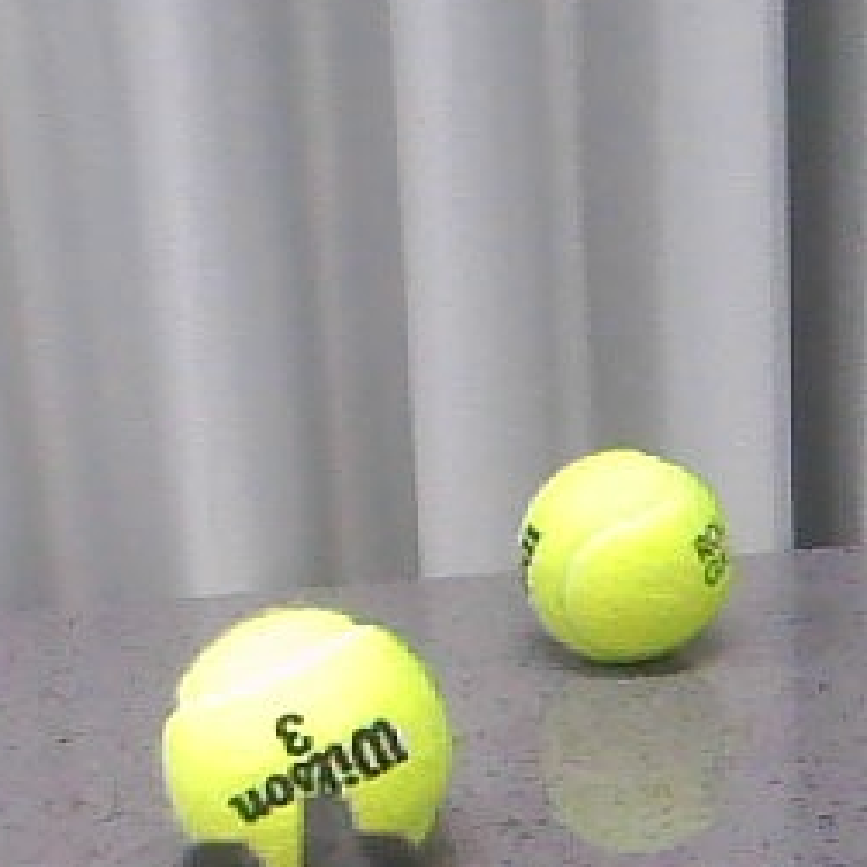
### Which direction would be a mistaken instruction for sliding from the tennis ball at pixel [305, 699] over to the yellow ball at pixel [620, 544] in this image, left or right?
A) right
B) left
B) left

### Which side of the yellow ball at pixel [620, 544], left or right from the camera's view, can a gripper come in from sideways with no risk of bumping the tennis ball at pixel [305, 699]?
A) left
B) right
B) right

### Reading the photo row by row from the bottom, which of the tennis ball at pixel [305, 699] or the yellow ball at pixel [620, 544] would you reach first?
A) the yellow ball
B) the tennis ball
B) the tennis ball

